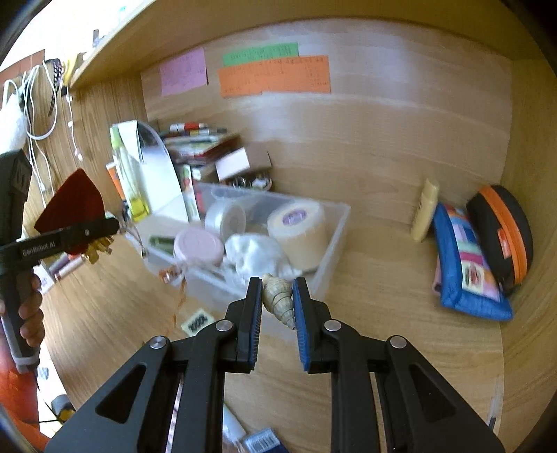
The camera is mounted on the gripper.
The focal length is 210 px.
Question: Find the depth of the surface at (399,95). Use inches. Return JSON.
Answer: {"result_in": 9.0}

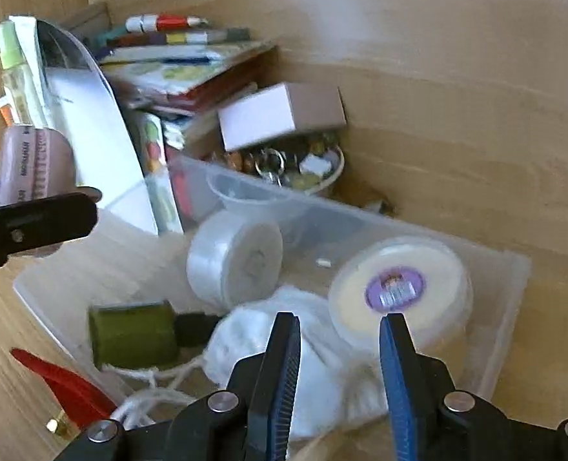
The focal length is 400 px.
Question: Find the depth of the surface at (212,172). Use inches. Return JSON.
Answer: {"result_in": 11.1}

